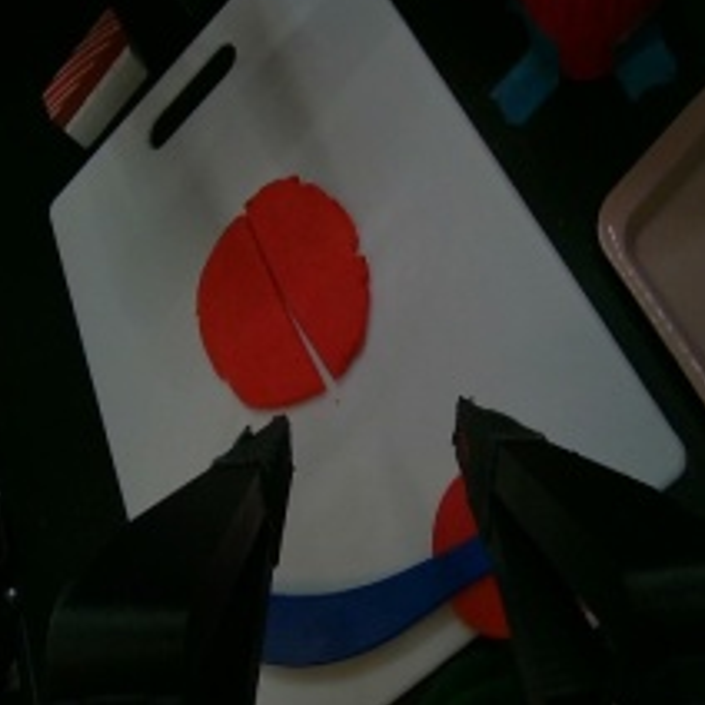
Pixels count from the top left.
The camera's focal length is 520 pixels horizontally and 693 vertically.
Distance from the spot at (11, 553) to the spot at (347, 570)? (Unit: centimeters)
24.9
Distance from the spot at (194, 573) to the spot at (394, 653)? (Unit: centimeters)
19.5
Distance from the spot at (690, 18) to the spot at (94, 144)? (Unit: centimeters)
40.5
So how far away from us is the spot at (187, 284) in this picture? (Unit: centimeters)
34.7
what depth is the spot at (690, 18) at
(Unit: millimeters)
269
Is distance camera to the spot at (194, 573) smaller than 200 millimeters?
Yes
